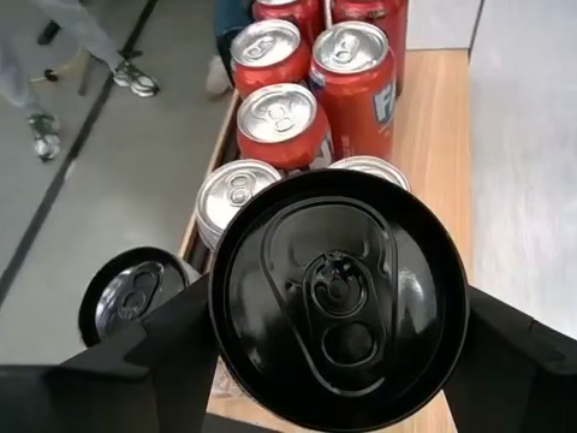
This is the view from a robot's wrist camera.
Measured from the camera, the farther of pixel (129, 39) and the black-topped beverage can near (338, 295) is pixel (129, 39).
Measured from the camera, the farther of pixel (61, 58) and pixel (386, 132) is pixel (61, 58).
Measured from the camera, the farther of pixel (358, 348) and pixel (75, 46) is pixel (75, 46).
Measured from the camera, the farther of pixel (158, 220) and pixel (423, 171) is pixel (158, 220).
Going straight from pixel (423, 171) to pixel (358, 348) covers 30 centimeters.
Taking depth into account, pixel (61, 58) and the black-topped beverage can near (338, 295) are 265 centimeters apart.
